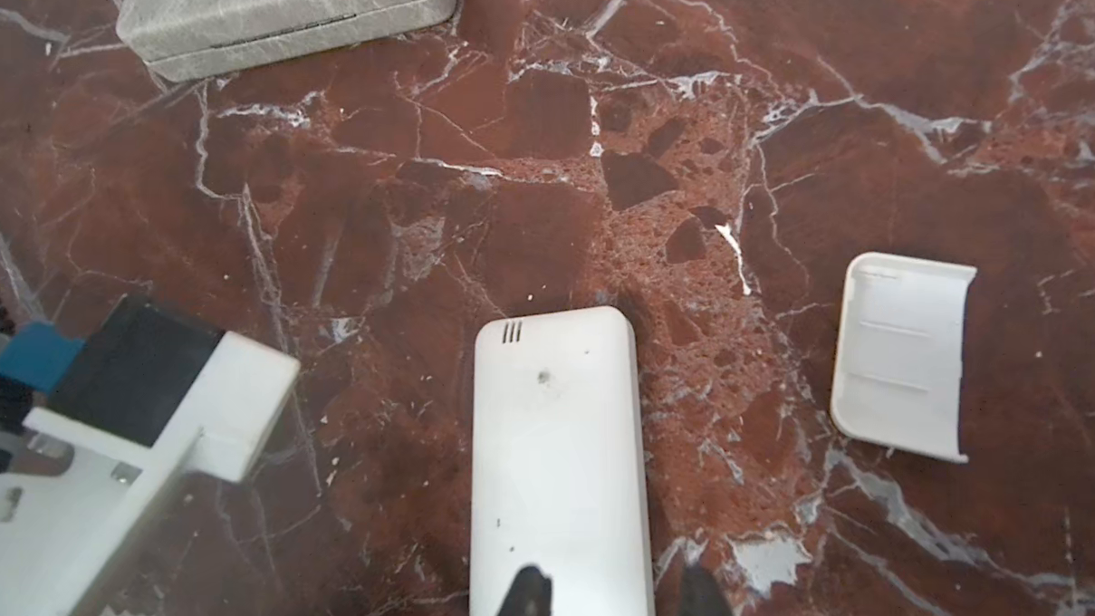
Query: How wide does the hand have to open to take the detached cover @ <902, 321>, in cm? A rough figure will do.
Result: About 4 cm.
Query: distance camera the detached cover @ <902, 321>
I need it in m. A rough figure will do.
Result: About 0.19 m.
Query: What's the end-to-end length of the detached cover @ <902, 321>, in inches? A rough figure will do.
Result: About 2 in.
